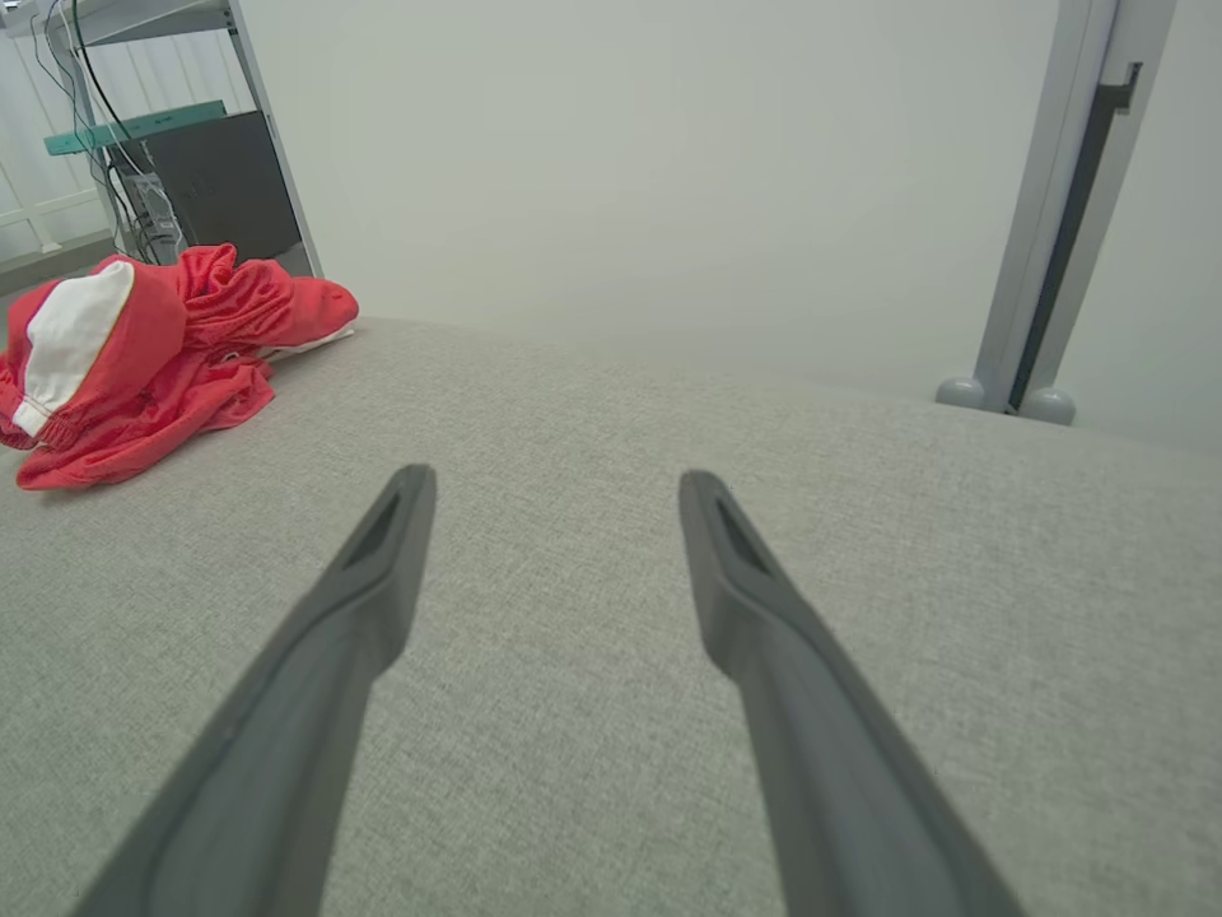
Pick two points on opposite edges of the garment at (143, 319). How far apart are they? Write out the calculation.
Actual size ≈ 10.4 cm
Endpoints: (113, 257), (198, 431)
Size in pixels = sqrt((198 - 113)^2 + (431 - 257)^2) = 194 px
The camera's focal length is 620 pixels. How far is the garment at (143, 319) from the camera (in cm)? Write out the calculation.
Distance from the camera = focal length * actual size / size in pixels = 620 * 10.4 / 194 = 33.2 cm
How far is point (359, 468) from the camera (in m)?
0.33
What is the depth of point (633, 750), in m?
0.18
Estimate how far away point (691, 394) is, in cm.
36.7
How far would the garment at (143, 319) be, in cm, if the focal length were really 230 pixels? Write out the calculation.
Distance from the camera = focal length * actual size / size in pixels = 230 * 10.4 / 194 = 12.3 cm
